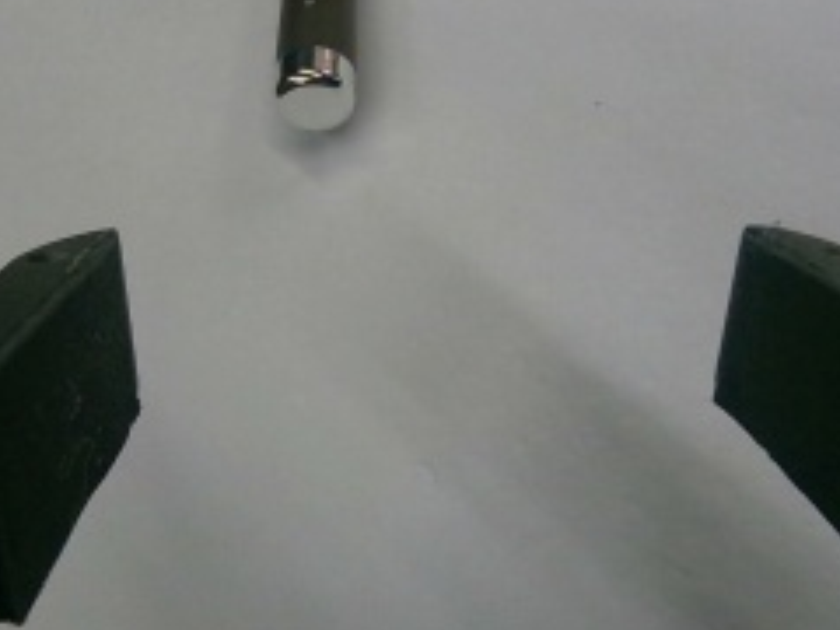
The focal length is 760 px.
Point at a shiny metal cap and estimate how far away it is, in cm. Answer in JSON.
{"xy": [316, 85], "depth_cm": 16.7}
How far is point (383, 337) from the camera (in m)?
0.157
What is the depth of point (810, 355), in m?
0.084
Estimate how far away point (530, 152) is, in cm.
16.7
